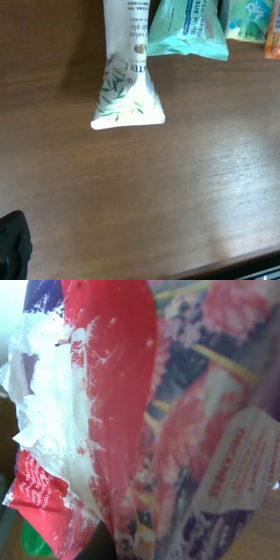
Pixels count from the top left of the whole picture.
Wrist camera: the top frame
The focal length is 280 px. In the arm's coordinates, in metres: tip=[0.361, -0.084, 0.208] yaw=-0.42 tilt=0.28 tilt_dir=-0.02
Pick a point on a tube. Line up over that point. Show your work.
Tube: at (128, 49)
Spot straight below the gripper: (117, 101)
Offset right in the picture: about 0.010 m
Offset up in the picture: about 0.045 m
Picture right, in the arm's axes = (cos(yaw), sin(yaw)) = (cos(-0.42), sin(-0.42)) = (0.913, -0.408)
Picture up, in the arm's axes = (-sin(yaw), cos(yaw)) = (0.408, 0.913)
Move = offset right * picture right + offset up * picture up = 0.010 * (0.913, -0.408) + 0.045 * (0.408, 0.913) = (0.027, 0.037) m
Goal = tip + move = (0.361, -0.084) + (0.027, 0.037) = (0.388, -0.047) m
Distance to move = sqrt(0.027^2 + 0.037^2) = 0.046 m
Lined up before the move (within 0.02 m)? 0.046 >= 0.02, so no
